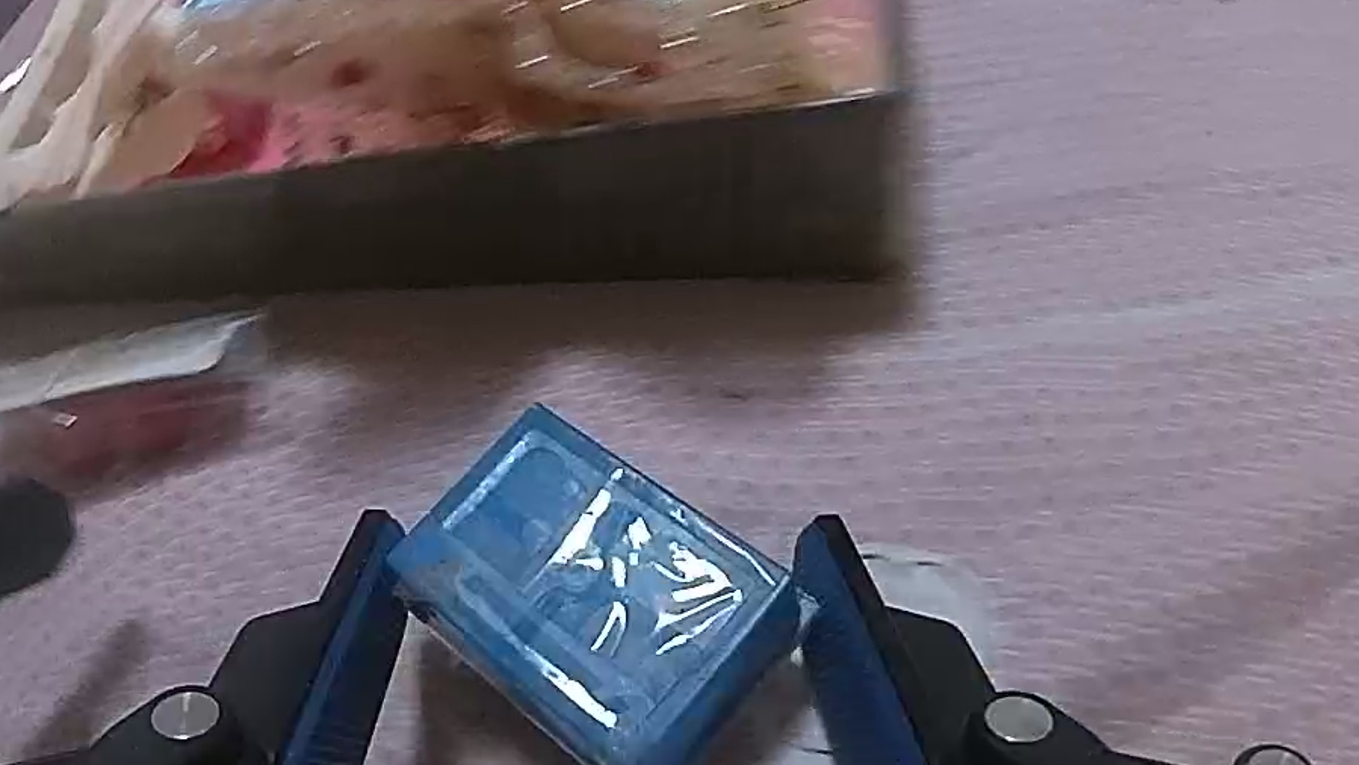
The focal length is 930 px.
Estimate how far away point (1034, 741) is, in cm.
6.9
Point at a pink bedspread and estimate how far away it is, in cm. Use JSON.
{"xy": [1288, 219], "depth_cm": 13.1}
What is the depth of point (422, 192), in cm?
15.5
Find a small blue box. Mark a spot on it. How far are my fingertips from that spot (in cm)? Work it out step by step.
Where the fingertips would meet: pixel (608, 564), depth ≈ 12.9 cm
Small blue box: pixel (593, 622), depth ≈ 9.9 cm
Forward = object depth − fingertip depth = 9.9 − 12.9 = -3.0 cm
Right of the fingertips ≈ -0.2 cm
Down from the fingertips ≈ -0.2 cm
Straight-line distance = √(forward² + right² + down²) = √((-3.0)² + (-0.2)² + (-0.2)²) = 3.0 cm
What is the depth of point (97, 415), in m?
0.158
